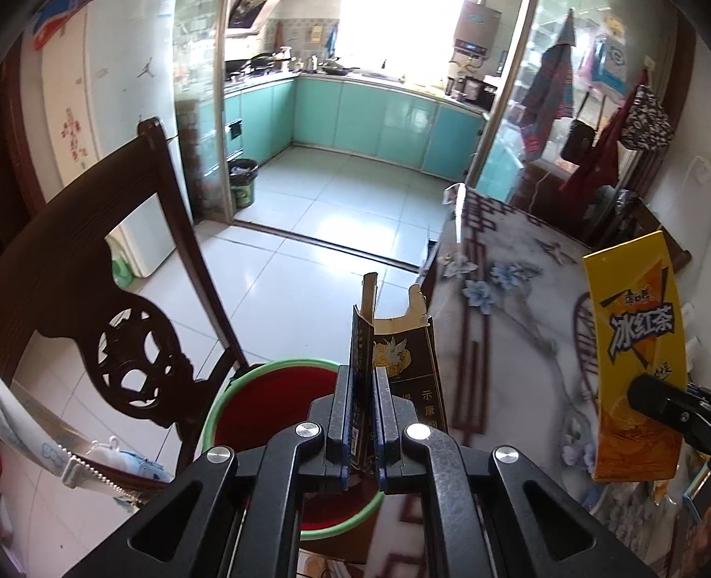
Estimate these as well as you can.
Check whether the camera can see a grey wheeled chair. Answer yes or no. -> No.
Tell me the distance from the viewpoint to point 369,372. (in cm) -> 12.0 cm.
